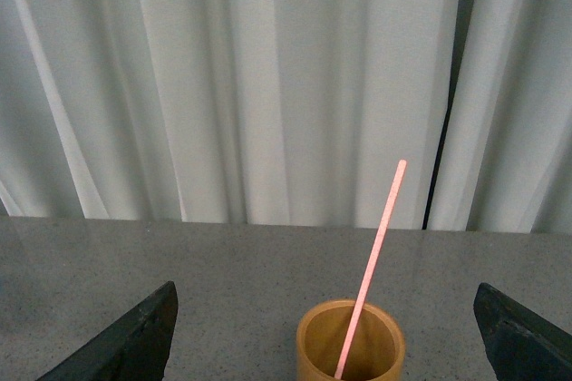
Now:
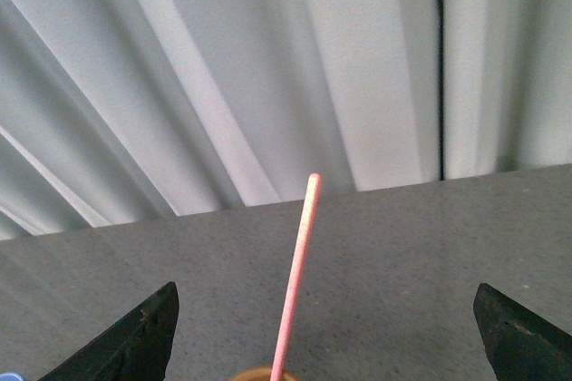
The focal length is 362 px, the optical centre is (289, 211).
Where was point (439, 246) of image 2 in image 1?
[430, 273]
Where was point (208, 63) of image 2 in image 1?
[281, 89]
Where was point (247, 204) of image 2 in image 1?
[254, 222]
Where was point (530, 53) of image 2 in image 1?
[501, 145]
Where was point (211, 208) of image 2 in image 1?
[221, 219]
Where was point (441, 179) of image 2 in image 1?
[425, 229]
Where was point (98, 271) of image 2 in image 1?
[96, 255]
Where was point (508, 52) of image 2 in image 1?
[489, 140]
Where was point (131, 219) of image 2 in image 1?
[134, 216]
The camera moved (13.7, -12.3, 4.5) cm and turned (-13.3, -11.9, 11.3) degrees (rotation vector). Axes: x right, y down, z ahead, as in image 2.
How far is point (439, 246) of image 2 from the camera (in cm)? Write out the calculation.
Same point in image 1: (430, 273)
Lens distortion: small
With the camera's turn undone = (430, 273) rotated by (13.3, 11.9, -11.3) degrees = (527, 151)
Disparity in y = 151 - 246 = -95 px
Pixels from centre = 151 - 211 = -60 px
Depth = (focal length × move down - pixels from centre × move ahead) / disparity = (362 × (-12.3) - (-60) × 4.5) / (-95) = (-4452.6 - (-270)) / (-95) = -4182.6 / (-95) = 44.0 cm
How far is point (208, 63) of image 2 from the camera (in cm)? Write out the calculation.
Same point in image 1: (281, 89)
Lens distortion: small
With the camera's turn undone = (281, 89) rotated by (13.3, 11.9, -11.3) degrees = (324, -19)
Disparity in x = 324 - 208 = 116 px
Pixels from centre = 324 - 289 = 35 px
Depth = (focal length × move right - pixels from centre × move ahead) / disparity = (362 × 13.7 - 35 × 4.5) / 116 = (4959.4 - 157.5) / 116 = 4801.9 / 116 = 41.4 cm
